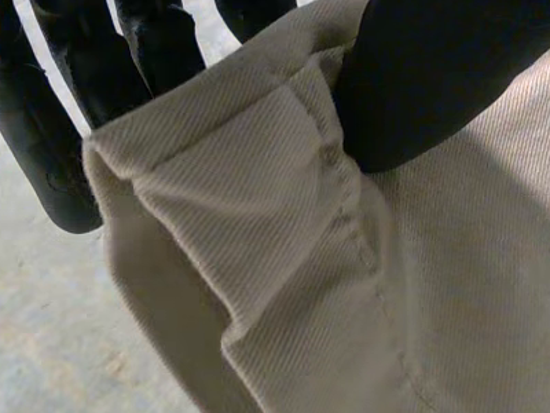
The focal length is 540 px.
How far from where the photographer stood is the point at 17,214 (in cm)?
65.7

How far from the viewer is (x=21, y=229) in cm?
65.3

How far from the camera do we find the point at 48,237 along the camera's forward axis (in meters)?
0.657

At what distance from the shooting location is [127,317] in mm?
650

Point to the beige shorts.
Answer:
(442, 343)

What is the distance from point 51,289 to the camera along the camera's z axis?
64.2 centimetres

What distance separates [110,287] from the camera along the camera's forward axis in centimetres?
65.5

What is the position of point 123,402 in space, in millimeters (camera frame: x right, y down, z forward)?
(-181, 235, 623)

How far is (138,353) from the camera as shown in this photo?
640mm

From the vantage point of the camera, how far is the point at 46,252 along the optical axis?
0.651 meters
